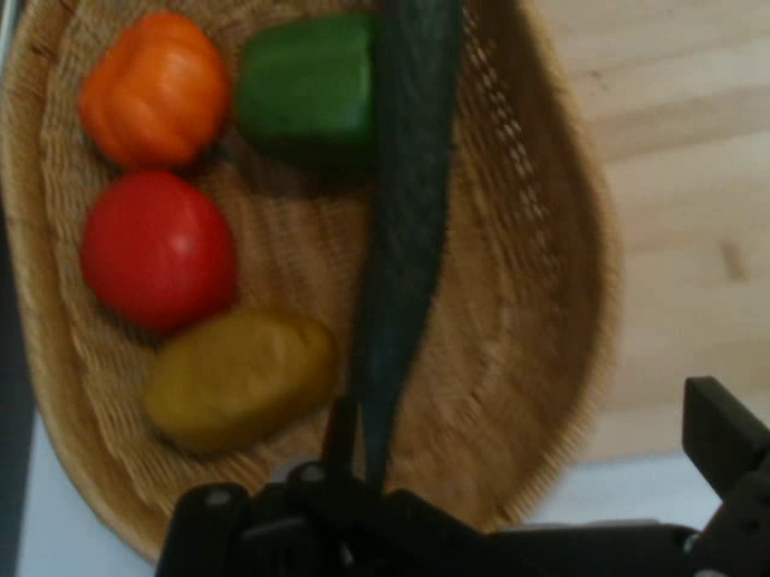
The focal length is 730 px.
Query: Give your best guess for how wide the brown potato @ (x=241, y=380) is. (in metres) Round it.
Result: 0.06 m.
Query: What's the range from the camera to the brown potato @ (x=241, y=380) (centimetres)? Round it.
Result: 33 cm.
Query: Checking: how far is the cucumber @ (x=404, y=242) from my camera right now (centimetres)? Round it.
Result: 32 cm.
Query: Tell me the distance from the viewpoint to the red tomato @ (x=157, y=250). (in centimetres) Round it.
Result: 33 cm.
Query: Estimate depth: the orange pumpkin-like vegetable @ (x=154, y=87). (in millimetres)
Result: 346 mm.
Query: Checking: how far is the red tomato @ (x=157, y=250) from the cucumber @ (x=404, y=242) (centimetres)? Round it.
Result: 11 cm.
